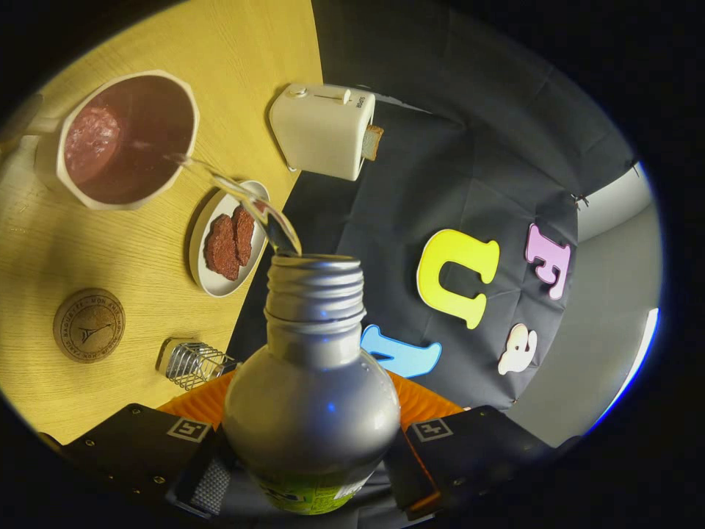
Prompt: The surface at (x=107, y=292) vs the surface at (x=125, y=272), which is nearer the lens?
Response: surface at (x=107, y=292)

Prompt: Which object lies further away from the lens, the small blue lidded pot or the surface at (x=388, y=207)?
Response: No small blue lidded pot in this image

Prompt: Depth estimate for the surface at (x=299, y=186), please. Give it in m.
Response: 0.683

